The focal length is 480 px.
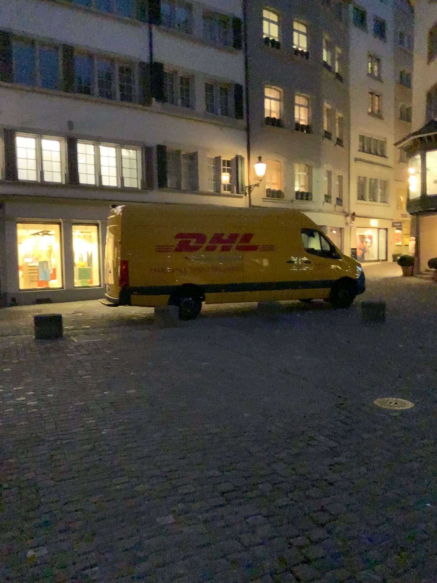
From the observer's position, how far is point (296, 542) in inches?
88.0

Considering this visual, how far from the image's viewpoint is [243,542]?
225 cm

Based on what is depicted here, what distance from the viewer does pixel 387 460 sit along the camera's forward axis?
9.98ft

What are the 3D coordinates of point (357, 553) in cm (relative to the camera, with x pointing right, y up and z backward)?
(62, -119, -214)

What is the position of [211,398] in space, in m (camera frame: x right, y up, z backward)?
(-0.05, -1.06, -4.50)

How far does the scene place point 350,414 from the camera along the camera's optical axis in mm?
3902

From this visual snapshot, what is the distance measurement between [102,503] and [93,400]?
195 centimetres

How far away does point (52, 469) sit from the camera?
3.08m

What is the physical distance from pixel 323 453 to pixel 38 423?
89.9 inches

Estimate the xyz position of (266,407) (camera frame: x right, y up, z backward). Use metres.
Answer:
(0.42, -1.06, -4.18)

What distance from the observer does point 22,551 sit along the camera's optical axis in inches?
87.4

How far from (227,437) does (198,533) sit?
120cm

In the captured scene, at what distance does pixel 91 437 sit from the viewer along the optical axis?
3.59 metres

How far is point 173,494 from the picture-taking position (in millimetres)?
2691

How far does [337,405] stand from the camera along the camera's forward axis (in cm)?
415
